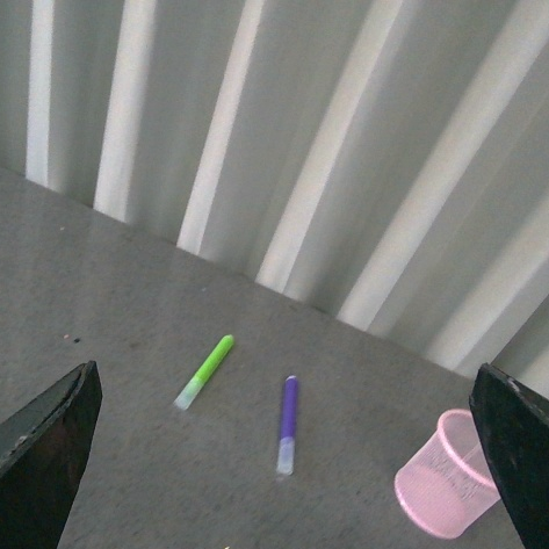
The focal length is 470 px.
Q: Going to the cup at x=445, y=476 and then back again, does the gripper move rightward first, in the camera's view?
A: yes
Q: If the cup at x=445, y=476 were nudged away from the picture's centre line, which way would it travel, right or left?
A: right
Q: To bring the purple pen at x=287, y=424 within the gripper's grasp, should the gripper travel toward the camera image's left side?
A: no
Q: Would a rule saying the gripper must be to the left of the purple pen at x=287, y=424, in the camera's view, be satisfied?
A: yes
